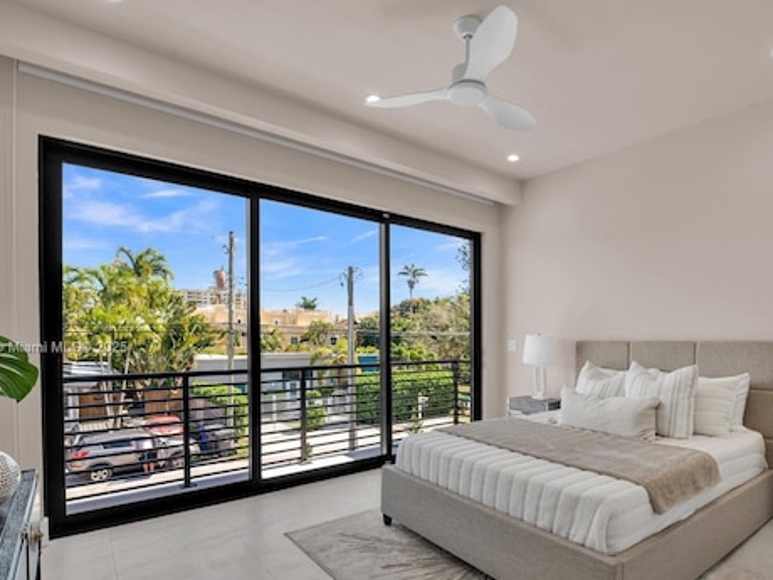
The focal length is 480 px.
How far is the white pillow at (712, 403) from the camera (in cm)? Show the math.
Endpoints: (716, 378), (716, 436)
Actual span ≈ 39.7 cm
Span in the image = 436 − 378 = 58 px
Distance from the camera = focal length × actual span ÷ span in the image = 480 × 39.7 ÷ 58 = 328.6 cm
